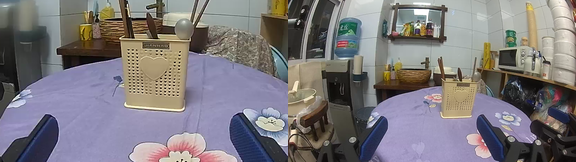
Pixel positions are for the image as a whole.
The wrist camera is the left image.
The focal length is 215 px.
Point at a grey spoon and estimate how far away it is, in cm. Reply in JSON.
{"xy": [184, 28], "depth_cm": 39.5}
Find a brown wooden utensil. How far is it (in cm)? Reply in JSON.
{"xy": [151, 26], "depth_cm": 43.1}
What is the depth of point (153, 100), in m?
0.450
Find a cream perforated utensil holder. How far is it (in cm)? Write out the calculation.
Location: (154, 72)
Edges: (123, 69), (186, 74)
Span in pixels = sqrt((186 - 123)^2 + (74 - 69)^2) = 63 px
True span ≈ 13.0 cm
Distance = focal length * true span / span in pixels = 215 * 13.0 / 63 = 44.4 cm
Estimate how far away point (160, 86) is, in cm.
43.8
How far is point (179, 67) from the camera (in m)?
0.421
